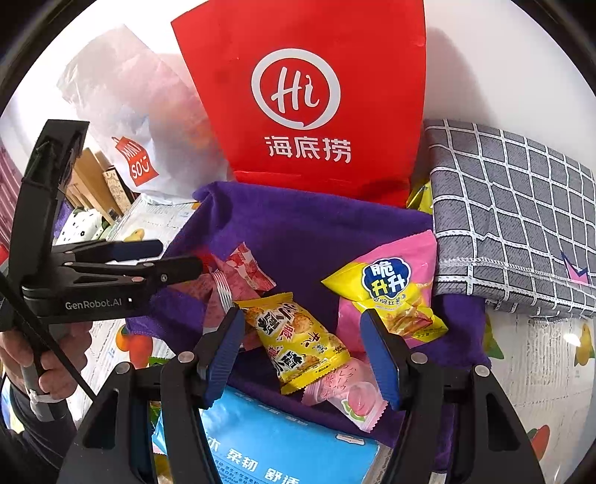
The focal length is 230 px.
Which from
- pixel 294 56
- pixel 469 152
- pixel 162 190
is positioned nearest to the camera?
pixel 294 56

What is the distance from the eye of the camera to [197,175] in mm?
292

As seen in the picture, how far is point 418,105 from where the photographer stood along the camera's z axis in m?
0.141

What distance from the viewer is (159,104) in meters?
0.199

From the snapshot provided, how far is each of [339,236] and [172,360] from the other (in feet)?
0.698

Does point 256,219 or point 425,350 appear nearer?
point 425,350

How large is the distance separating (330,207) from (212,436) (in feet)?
0.797

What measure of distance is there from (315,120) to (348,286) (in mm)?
151

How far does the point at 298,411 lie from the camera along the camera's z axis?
13.9 cm

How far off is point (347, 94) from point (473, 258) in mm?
174

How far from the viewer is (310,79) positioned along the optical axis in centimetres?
15.2

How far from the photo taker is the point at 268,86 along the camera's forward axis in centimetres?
16.7

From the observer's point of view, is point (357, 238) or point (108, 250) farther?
point (357, 238)

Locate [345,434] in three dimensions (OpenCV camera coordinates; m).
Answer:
(0.027, 0.117, 0.112)

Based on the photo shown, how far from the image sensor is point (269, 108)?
0.619 feet

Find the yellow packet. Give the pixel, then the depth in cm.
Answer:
[298,346], 15.6 cm

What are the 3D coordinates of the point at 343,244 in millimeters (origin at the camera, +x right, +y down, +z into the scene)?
(44, -10, 247)

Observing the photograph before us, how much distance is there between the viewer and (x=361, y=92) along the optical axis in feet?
0.487
